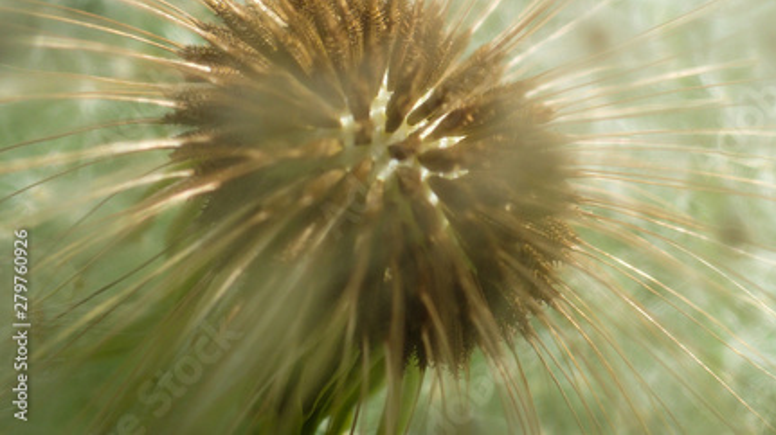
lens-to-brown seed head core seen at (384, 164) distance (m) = 0.04
